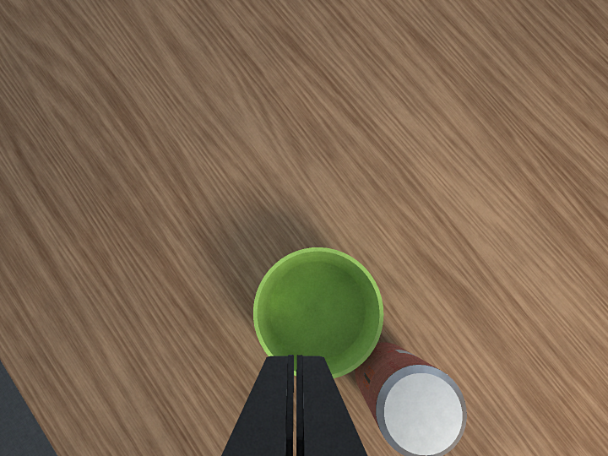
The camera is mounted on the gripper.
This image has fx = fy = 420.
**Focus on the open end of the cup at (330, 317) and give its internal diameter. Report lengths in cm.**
9.2

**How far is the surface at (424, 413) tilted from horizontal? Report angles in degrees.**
0

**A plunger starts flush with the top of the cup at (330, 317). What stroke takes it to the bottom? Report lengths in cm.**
6.2

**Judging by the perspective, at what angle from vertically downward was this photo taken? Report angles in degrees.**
9

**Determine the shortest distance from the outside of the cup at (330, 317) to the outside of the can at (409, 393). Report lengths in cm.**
0.6

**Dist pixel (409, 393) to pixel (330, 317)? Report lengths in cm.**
13.7

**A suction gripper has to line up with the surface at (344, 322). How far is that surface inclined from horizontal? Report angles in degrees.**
0

